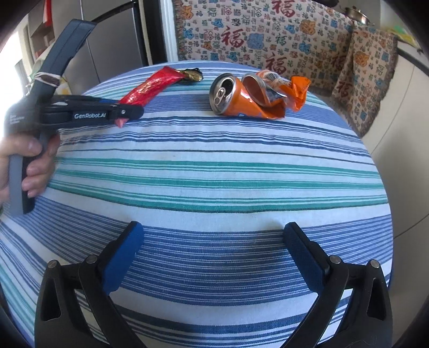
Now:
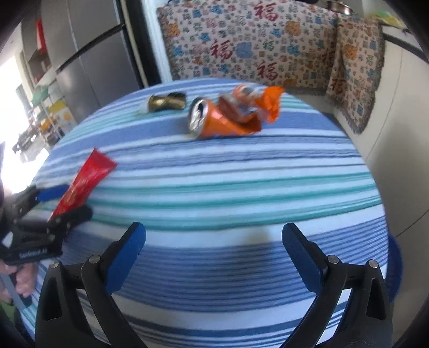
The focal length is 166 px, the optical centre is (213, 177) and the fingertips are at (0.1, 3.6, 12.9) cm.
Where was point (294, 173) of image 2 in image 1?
[316, 162]
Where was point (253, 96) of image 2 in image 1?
[279, 82]
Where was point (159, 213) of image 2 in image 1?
[178, 191]
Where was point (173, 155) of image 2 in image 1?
[194, 129]
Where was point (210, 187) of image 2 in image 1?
[236, 166]
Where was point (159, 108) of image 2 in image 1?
[173, 83]
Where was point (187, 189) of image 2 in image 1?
[211, 167]
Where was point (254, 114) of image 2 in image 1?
[280, 99]
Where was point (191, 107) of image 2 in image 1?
[215, 83]
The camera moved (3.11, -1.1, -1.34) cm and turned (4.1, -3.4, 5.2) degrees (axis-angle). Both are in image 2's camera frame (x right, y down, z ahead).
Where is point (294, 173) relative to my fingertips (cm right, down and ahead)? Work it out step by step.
In image 1: (316, 162)
Lens distortion: too large to triangulate
Depth ≈ 15.2 cm
Right of the camera ≈ 8.1 cm
Down from the camera ≈ -0.4 cm
Offset = (right, down, depth) − fingertips = (8.1, -0.4, 15.2) − (0.1, 3.6, 12.9) = (8.0, -4.0, 2.3) cm
Between the fingers? no
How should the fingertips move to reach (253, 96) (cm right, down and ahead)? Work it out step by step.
In image 1: (279, 82)
Lens distortion: too large to triangulate
Depth ≈ 18.4 cm
Right of the camera ≈ 5.0 cm
Down from the camera ≈ -10.1 cm
Offset = (right, down, depth) − fingertips = (5.0, -10.1, 18.4) − (0.1, 3.6, 12.9) = (4.9, -13.7, 5.5) cm
Between the fingers? no
